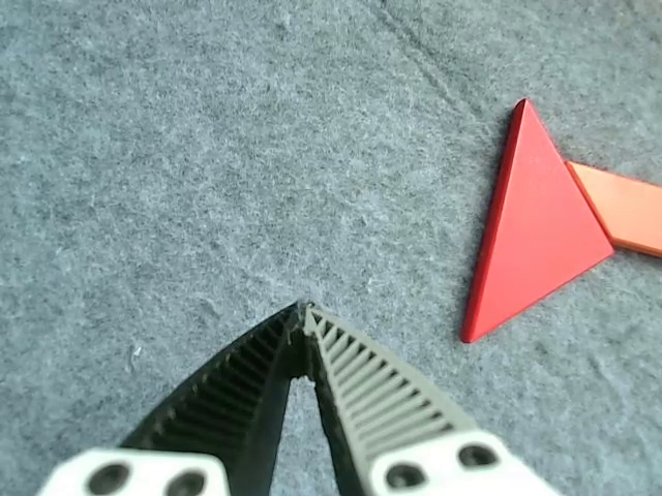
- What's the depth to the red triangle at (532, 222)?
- Around 17.2 cm.
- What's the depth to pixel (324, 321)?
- Around 12.2 cm.
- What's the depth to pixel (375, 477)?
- Around 7.3 cm.
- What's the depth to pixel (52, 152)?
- Around 16.4 cm.
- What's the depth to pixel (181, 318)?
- Around 16.3 cm.
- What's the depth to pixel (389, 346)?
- Around 17.0 cm.
